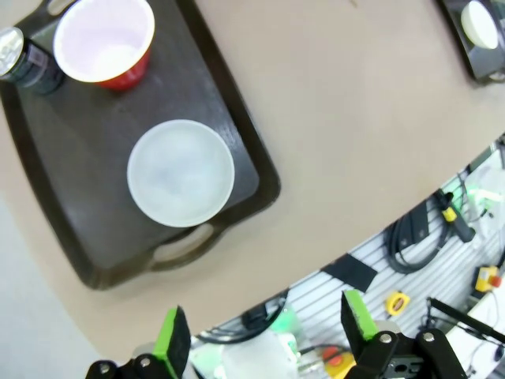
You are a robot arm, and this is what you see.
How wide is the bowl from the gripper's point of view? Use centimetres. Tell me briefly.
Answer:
The bowl: about 11.5 cm.
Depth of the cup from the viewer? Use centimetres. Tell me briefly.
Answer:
About 21.2 cm from the camera.
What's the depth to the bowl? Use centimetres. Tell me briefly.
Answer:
That's 31.8 cm.
